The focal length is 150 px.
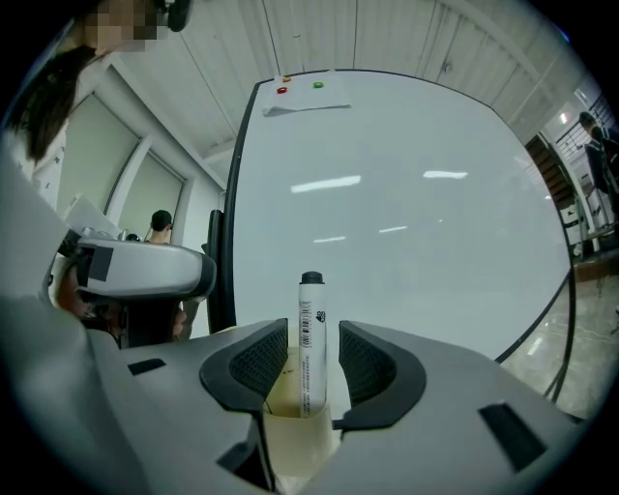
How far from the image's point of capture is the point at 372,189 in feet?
0.634

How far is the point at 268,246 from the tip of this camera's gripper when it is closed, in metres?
0.111

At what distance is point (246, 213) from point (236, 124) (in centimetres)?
178.7

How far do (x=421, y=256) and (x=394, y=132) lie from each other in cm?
23.7

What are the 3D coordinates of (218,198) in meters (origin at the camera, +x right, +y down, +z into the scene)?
(-1.429, -0.744, 1.980)

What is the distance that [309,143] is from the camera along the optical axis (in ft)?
0.729

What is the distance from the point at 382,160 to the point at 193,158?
2067 millimetres

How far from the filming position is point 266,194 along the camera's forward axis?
206mm

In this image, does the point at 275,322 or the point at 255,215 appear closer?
the point at 275,322

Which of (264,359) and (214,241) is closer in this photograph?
(264,359)

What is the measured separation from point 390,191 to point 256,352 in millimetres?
236

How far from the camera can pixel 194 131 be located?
1.119 meters

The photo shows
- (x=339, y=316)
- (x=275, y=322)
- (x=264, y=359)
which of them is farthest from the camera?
(x=339, y=316)

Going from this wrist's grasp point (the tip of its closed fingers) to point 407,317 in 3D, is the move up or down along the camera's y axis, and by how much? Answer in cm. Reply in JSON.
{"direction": "down", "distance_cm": 3.7}

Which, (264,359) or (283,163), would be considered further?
(283,163)

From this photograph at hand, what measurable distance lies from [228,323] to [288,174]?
23.1cm

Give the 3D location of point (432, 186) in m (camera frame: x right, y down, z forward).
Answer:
(0.198, -0.098, 0.186)

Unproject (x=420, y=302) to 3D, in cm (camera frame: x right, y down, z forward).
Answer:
(14.2, 7.2, 15.7)

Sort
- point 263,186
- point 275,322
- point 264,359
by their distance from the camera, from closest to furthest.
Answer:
point 264,359 < point 275,322 < point 263,186

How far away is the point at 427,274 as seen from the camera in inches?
6.41

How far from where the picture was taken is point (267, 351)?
0.080 meters

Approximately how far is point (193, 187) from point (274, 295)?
82.98 inches

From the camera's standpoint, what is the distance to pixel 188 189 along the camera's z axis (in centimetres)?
146.5

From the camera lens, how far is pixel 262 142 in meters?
0.233

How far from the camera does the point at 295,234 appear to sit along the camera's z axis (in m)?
0.190

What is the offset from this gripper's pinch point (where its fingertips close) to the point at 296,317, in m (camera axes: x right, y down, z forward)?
(-0.010, 0.033, 0.061)

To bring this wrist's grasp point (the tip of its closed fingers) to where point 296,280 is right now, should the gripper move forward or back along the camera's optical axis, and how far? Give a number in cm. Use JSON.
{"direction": "forward", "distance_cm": 7.1}
